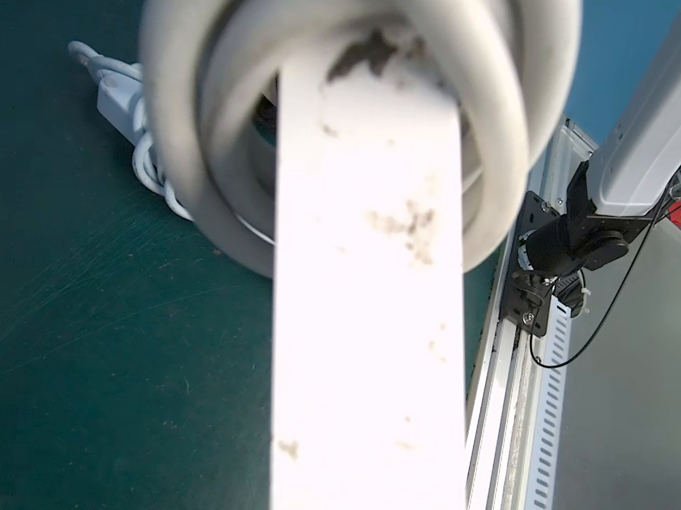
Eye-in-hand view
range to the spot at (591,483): 16.1 inches
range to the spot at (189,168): 2.9 inches
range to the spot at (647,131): 11.9 inches
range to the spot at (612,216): 14.6 inches
